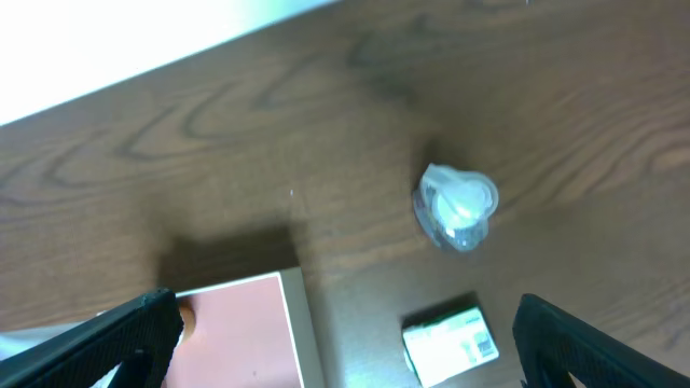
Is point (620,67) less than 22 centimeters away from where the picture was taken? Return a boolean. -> False
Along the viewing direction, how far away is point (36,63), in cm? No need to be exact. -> Roughly 41 centimeters from the viewpoint.
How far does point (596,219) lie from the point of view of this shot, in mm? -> Point (596,219) sits about 396 millimeters away.
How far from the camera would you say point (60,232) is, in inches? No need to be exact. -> 18 inches or so.
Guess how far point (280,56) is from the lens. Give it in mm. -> The depth is 469 millimeters.
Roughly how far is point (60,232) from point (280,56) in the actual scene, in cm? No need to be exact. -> Approximately 38 centimeters.
